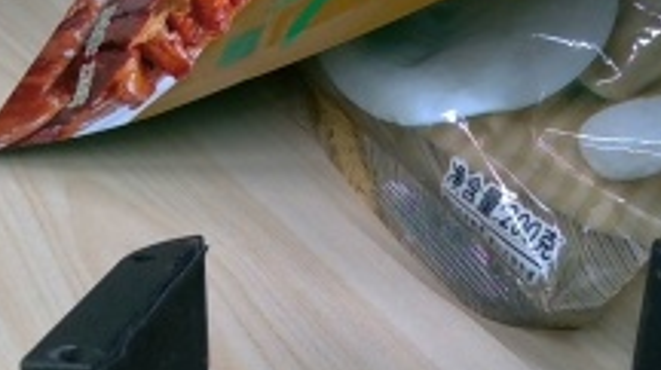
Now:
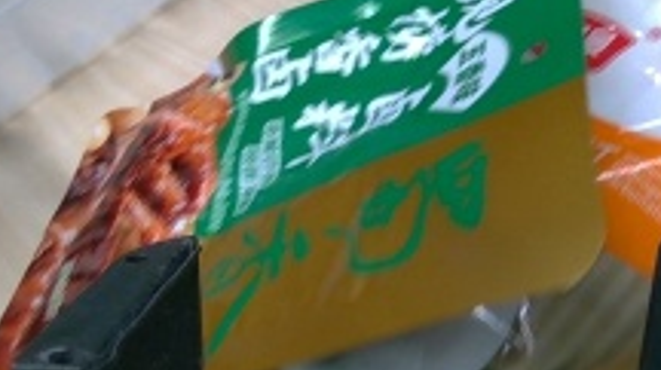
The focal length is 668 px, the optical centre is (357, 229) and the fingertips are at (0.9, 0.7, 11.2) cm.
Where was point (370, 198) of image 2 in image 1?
out of view
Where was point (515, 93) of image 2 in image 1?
out of view
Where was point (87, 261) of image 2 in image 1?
[130, 4]
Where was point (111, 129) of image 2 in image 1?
out of view
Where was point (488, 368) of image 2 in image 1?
[580, 78]
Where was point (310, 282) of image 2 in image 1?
out of view
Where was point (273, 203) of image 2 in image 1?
out of view
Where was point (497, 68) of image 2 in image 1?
out of view
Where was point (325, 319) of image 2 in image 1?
out of view
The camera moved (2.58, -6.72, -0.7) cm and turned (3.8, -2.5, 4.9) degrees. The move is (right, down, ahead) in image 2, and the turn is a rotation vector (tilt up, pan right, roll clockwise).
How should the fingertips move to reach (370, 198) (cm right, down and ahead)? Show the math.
In image 1: out of view, so can't triangulate
Estimated depth ≈ 18.1 cm
Right of the camera = (x − centre x) × depth / focal length = (370 − 357) × 18.1 / 668 = 0.4 cm
Down from the camera = (y − centre y) × depth / focal length = (198 − 229) × 18.1 / 668 = -0.8 cm
From the fingertips = (right, down, depth) − fingertips = (0.4, -0.8, 18.1) − (0.9, 0.7, 11.2) = (-0.5, -1.5, 6.9) cm
Is that point where the fingertips would close? no
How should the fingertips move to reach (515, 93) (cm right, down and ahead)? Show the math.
In image 1: out of view, so can't triangulate
Estimated depth ≈ 17.6 cm
Right of the camera = (x − centre x) × depth / focal length = (515 − 357) × 17.6 / 668 = 4.2 cm
Down from the camera = (y − centre y) × depth / focal length = (93 − 229) × 17.6 / 668 = -3.6 cm
From the fingertips = (right, down, depth) − fingertips = (4.2, -3.6, 17.6) − (0.9, 0.7, 11.2) = (3.3, -4.3, 6.4) cm
Is that point where the fingertips would close? no
